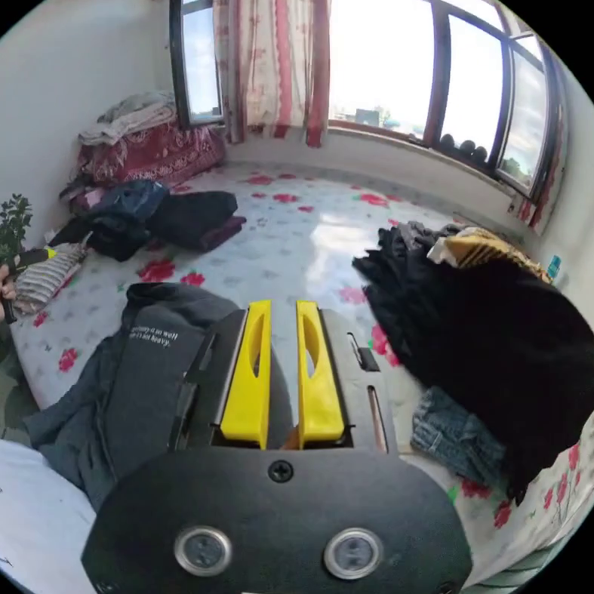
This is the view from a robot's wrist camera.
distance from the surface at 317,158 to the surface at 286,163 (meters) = 0.34
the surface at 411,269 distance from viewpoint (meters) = 0.79
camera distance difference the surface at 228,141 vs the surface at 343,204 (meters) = 0.42
